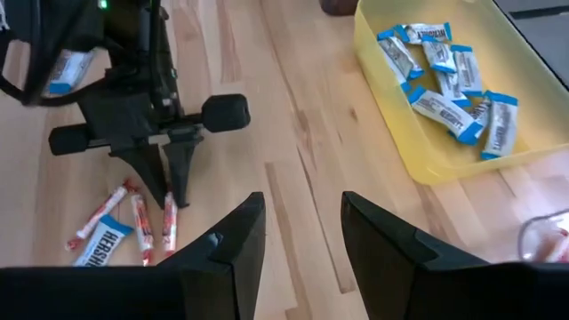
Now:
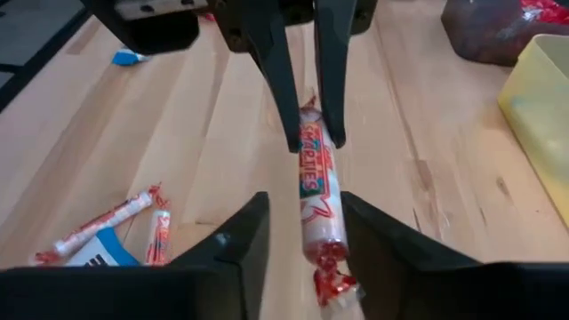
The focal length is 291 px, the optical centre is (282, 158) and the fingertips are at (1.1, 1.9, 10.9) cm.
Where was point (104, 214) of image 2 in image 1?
[99, 207]
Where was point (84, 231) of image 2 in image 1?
[91, 221]
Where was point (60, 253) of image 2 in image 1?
[82, 238]
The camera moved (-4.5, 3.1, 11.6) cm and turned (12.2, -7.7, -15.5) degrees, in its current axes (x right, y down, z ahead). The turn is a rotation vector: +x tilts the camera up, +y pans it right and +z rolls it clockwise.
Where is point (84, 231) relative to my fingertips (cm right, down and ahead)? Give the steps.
Same point in image 1: (91, 221)
Lens distortion: small
Without the rotation = (91, 221) rotated by (-12.2, 7.7, 15.5) degrees = (117, 233)
Disparity in x = 117 - 84 = 33 px
Pixels from centre = 117 - 282 = -165 px
Depth = (focal length · move right - pixels from centre · move ahead) / disparity = (291 · (-4.5) - (-165) · 11.6) / 33 = (-1309.5 - (-1914)) / 33 = 604.5 / 33 = 18.3 cm
Right of the camera ≈ -12.7 cm
Down from the camera ≈ 4.7 cm
Offset = (right, down, depth) - fingertips = (-12.7, 4.7, 18.3) - (1.1, 1.9, 10.9) = (-13.8, 2.8, 7.4) cm
Would closing now pinch that exact spot? no
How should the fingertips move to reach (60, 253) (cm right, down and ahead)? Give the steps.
Same point in image 1: (82, 238)
Lens distortion: small
Without the rotation = (82, 238) rotated by (-12.2, 7.7, 15.5) degrees = (103, 247)
Disparity in x = 103 - 60 = 43 px
Pixels from centre = 103 - 282 = -179 px
Depth = (focal length · move right - pixels from centre · move ahead) / disparity = (291 · (-4.5) - (-179) · 11.6) / 43 = (-1309.5 - (-2076.4)) / 43 = 766.9 / 43 = 17.8 cm
Right of the camera ≈ -13.8 cm
Down from the camera ≈ 6.0 cm
Offset = (right, down, depth) - fingertips = (-13.8, 6.0, 17.8) - (1.1, 1.9, 10.9) = (-14.9, 4.1, 6.9) cm
Would closing now pinch that exact spot? no
